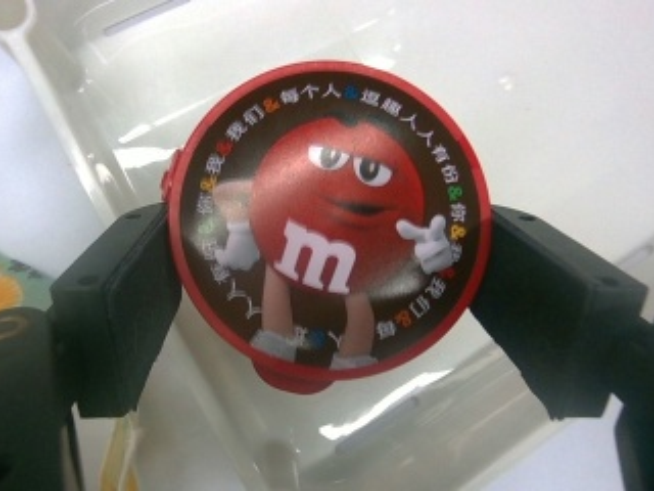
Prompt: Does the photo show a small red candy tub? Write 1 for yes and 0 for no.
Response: 1

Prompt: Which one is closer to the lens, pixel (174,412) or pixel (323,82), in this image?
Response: pixel (323,82)

